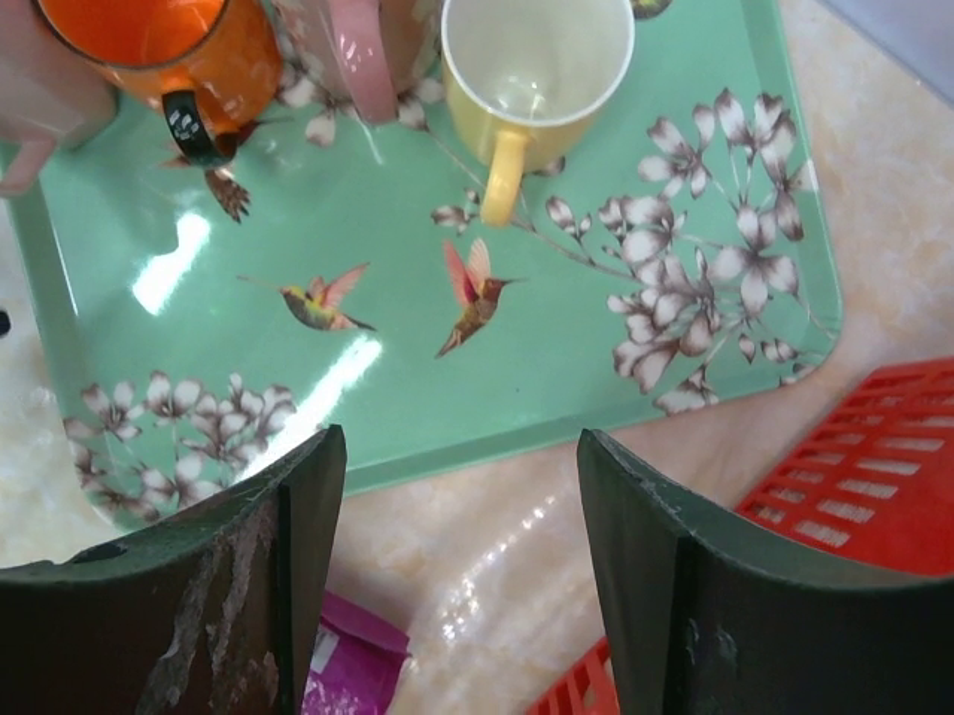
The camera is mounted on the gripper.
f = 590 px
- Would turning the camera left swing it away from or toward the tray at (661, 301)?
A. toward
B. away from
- B
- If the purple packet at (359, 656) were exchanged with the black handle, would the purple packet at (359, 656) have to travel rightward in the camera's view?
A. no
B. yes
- A
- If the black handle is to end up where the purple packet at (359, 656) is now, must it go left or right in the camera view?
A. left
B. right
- B
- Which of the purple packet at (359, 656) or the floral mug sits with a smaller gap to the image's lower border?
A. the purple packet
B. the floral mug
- A
